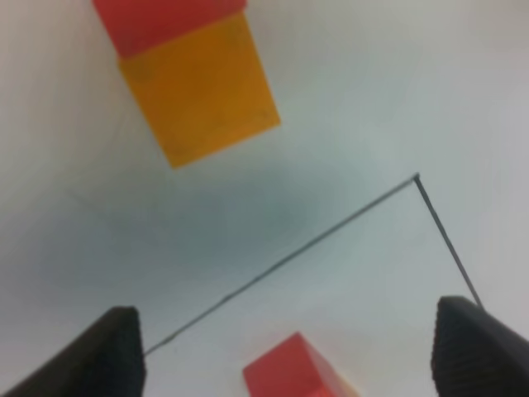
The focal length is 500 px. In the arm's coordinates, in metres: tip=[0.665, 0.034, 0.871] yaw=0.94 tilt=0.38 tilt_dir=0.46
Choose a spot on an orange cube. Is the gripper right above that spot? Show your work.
Orange cube: pixel (198, 90)
Going straight down, the gripper lands at: (185, 146)
Offset right in the picture ≈ -0.002 m
Offset up in the picture ≈ 0.036 m
Picture right, in the arm's axes = (cos(yaw), sin(yaw)) = (cos(0.94), sin(0.94)) = (0.590, 0.808)
Picture up, in the arm's axes = (-sin(yaw), cos(yaw)) = (-0.808, 0.590)
Move = offset right · picture right + offset up · picture up = -0.002 · (0.590, 0.808) + 0.036 · (-0.808, 0.590) = (-0.030, 0.020) m
Target = tip + move = (0.665, 0.034) + (-0.030, 0.020) = (0.635, 0.054) m
Distance to move = √((-0.030)² + 0.020²) = 0.036 m
Lined up (within 0.02 m)? 0.036 ≥ 0.02, so no
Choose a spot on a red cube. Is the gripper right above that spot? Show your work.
Red cube: pixel (165, 21)
Going straight down, the gripper lands at: (185, 146)
Offset right in the picture ≈ -0.008 m
Offset up in the picture ≈ 0.057 m
Picture right, in the arm's axes = (cos(yaw), sin(yaw)) = (cos(0.94), sin(0.94)) = (0.590, 0.808)
Picture up, in the arm's axes = (-sin(yaw), cos(yaw)) = (-0.808, 0.590)
Move = offset right · picture right + offset up · picture up = -0.008 · (0.590, 0.808) + 0.057 · (-0.808, 0.590) = (-0.051, 0.027) m
Target = tip + move = (0.665, 0.034) + (-0.051, 0.027) = (0.614, 0.061) m
Distance to move = √((-0.051)² + 0.027²) = 0.058 m
Lined up (within 0.02 m)? 0.058 ≥ 0.02, so no
